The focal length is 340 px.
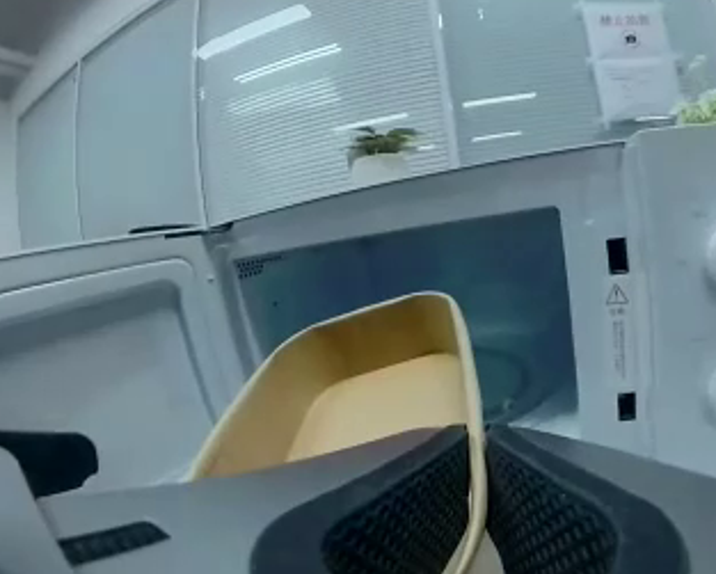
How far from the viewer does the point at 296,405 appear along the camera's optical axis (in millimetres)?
192

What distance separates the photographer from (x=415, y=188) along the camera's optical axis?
221 mm

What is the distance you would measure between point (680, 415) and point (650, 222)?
0.378ft

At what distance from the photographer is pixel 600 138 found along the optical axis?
0.88m

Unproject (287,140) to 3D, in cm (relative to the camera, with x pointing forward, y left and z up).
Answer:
(130.8, 29.2, 54.9)

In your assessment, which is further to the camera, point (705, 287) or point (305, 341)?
point (305, 341)

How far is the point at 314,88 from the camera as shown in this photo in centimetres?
123.4

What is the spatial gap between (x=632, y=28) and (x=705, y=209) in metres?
1.31

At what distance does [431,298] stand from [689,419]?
16.7 cm

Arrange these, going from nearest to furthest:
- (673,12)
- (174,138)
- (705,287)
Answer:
1. (705,287)
2. (673,12)
3. (174,138)

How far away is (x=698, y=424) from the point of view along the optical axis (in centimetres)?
12.6

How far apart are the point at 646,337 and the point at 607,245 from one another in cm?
6.0

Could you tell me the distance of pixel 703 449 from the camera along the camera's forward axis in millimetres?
126

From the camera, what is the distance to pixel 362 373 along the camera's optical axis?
0.696 feet

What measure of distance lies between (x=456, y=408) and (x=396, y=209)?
13.7cm

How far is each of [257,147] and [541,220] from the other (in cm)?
137.9

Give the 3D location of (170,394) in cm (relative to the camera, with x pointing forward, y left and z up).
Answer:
(29.2, 16.0, -8.9)

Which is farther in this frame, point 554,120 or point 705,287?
point 554,120

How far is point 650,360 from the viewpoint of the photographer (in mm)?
146

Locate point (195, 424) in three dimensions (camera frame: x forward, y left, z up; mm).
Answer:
(304, 146, -118)

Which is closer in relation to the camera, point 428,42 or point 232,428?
point 232,428

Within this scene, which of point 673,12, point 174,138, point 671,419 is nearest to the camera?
point 671,419

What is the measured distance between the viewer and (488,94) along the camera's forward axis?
100.3 centimetres
